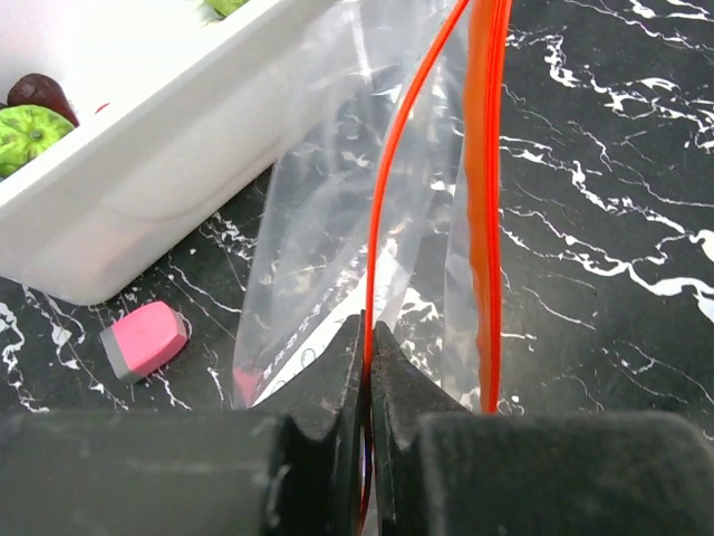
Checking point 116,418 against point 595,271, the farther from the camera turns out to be point 595,271.
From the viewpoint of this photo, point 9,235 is 0.28 m away.
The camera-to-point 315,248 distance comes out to 0.38 m.
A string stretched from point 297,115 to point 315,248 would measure 0.11 m.
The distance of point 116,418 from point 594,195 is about 0.38 m.
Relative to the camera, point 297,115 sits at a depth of 0.39 m.
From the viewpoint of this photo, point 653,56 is 0.40 m away.
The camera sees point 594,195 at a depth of 0.35 m.
